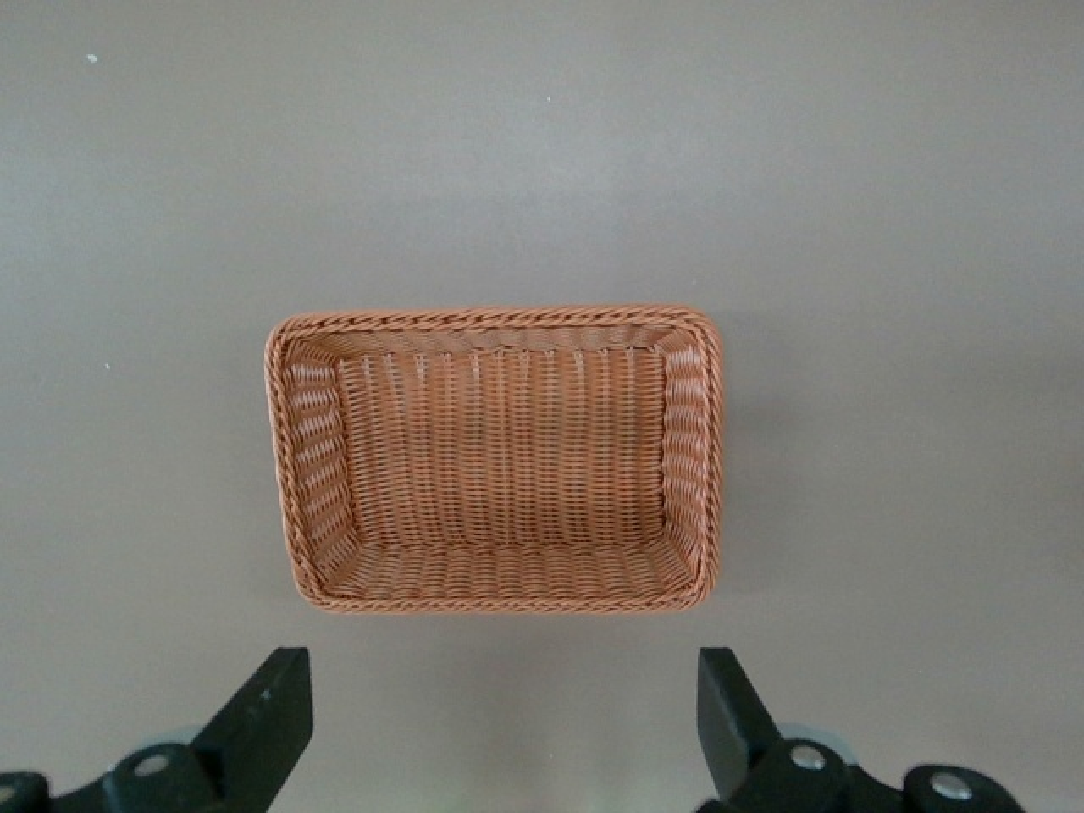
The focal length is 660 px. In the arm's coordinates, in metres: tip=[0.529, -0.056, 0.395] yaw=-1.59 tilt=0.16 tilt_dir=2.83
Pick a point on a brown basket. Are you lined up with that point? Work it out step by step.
Brown basket: pixel (486, 458)
Where the gripper would land: (555, 377)
Offset right in the picture ≈ -0.060 m
Offset up in the picture ≈ -0.068 m
Picture right, in the arm's axes = (cos(yaw), sin(yaw)) = (cos(-1.59), sin(-1.59)) = (-0.019, -1.000)
Picture up, in the arm's axes = (-sin(yaw), cos(yaw)) = (1.000, -0.019)
Move = offset right × picture right + offset up × picture up = -0.060 × (-0.019, -1.000) + (-0.068) × (1.000, -0.019) = (-0.067, 0.061) m
Goal = tip + move = (0.529, -0.056) + (-0.067, 0.061) = (0.462, 0.005) m
Distance to move = √((-0.067)² + 0.061²) = 0.091 m
Lined up (within 0.02 m)? 0.091 ≥ 0.02, so no
